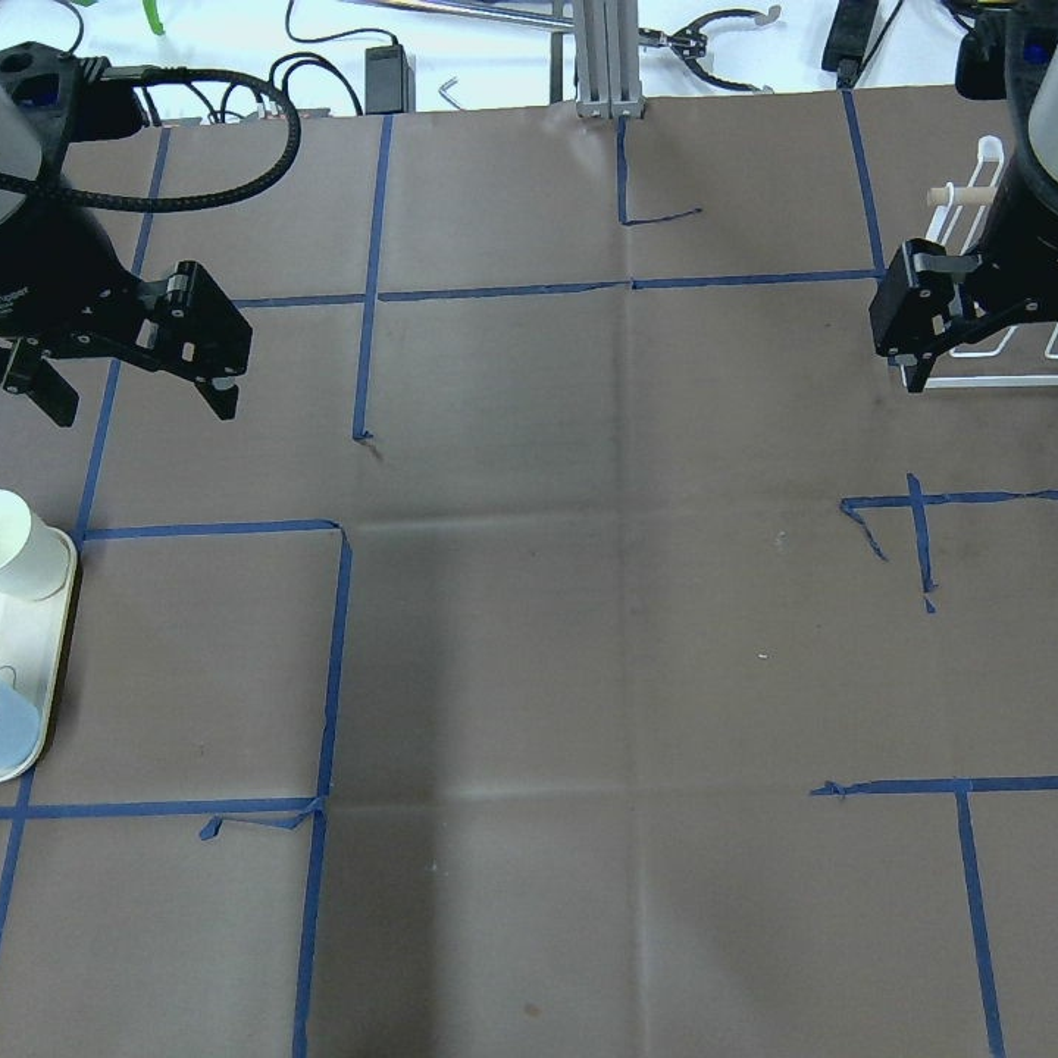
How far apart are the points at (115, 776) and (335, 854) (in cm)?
19.4
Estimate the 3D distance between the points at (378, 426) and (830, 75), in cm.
66.9
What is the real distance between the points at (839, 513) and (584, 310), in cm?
31.0
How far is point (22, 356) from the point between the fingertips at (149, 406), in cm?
8.0
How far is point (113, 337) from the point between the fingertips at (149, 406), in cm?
8.7
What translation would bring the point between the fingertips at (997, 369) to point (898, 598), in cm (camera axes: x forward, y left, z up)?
28.4, -2.8, -14.4
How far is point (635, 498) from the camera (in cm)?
89.2
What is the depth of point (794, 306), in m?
0.957
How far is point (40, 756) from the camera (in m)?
0.821
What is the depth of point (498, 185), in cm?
104.1
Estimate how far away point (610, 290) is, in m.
0.984
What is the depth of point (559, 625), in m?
0.844
